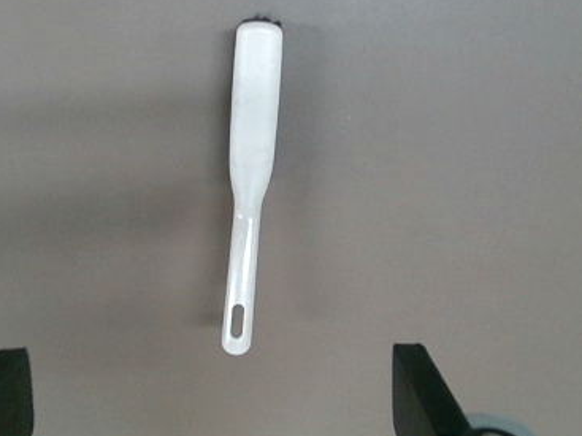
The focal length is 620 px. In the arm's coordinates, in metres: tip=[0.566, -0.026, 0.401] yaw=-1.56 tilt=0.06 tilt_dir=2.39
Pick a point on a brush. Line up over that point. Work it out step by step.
Brush: at (252, 167)
Spot straight below the gripper: (252, 138)
Error right in the picture ~ 0.001 m
Error up in the picture ~ -0.025 m
Picture right, in the arm's axes = (cos(yaw), sin(yaw)) = (cos(-1.56), sin(-1.56)) = (0.011, -1.000)
Picture up, in the arm's axes = (-sin(yaw), cos(yaw)) = (1.000, 0.011)
Move = error right * picture right + error up * picture up = 0.001 * (0.011, -1.000) + (-0.025) * (1.000, 0.011) = (-0.025, -0.001) m
New position = tip + move = (0.566, -0.026) + (-0.025, -0.001) = (0.541, -0.027) m
Length of the move = sqrt((-0.025)**2 + (-0.001)**2) = 0.025 m
Lined up to begin with (within 0.02 m)? 0.025 >= 0.02, so no
